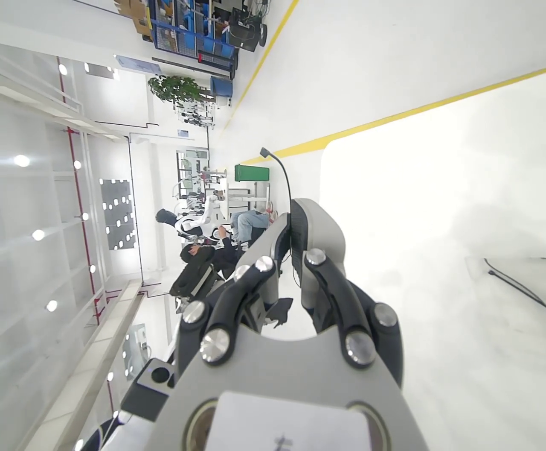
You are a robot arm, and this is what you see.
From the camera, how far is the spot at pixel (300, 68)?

192 centimeters.

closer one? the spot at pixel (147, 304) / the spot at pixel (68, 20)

The spot at pixel (68, 20).

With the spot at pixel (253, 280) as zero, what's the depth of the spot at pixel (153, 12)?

313 centimeters.

